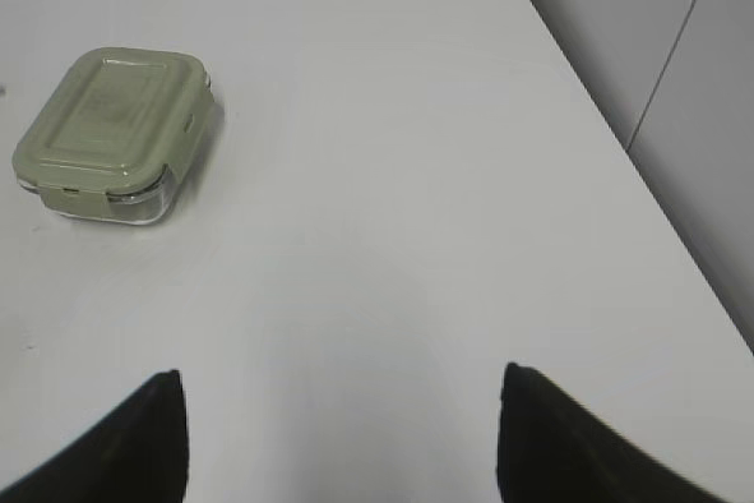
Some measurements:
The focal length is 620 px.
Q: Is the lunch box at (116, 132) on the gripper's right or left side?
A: left
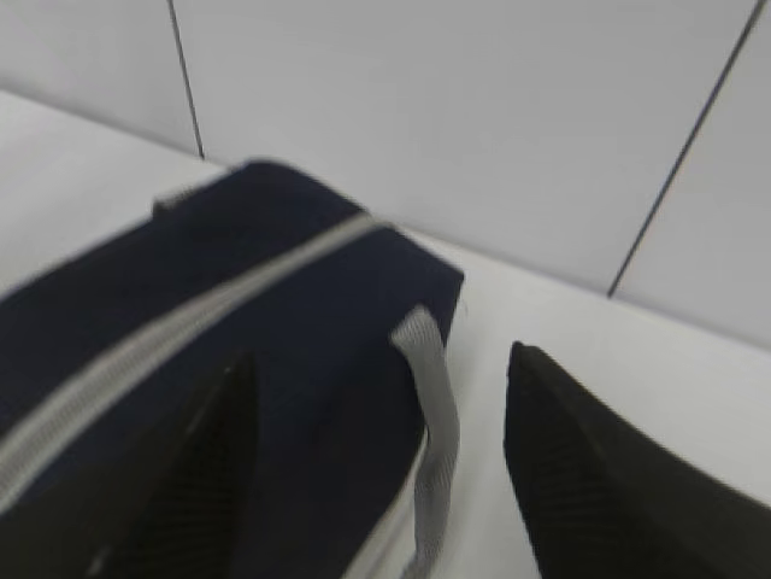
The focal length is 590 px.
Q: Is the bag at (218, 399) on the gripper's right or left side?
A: left
